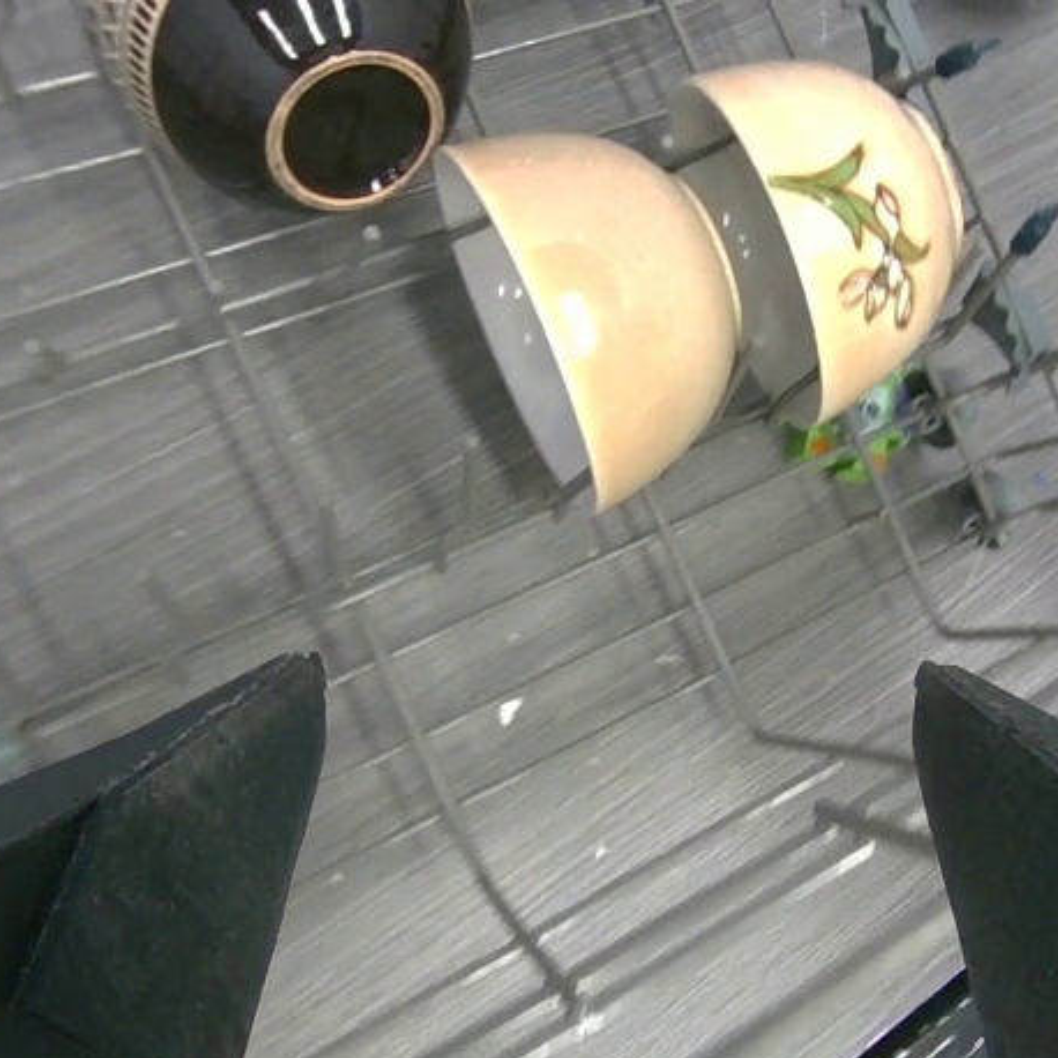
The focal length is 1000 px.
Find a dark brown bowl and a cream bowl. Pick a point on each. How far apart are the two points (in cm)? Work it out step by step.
Dark brown bowl: at (296, 93), depth ≈ 26.4 cm
Cream bowl: at (580, 232), depth ≈ 25.2 cm
Gap across the image ≈ 8.7 cm
Depth gap = 26.4 - 25.2 = 1.2 cm
Distance = √(gap across the image² + depth gap²) = √(8.7² + 1.2²) = 8.8 cm
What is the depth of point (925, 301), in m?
0.297
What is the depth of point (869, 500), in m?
0.424
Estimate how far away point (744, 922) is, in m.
0.388
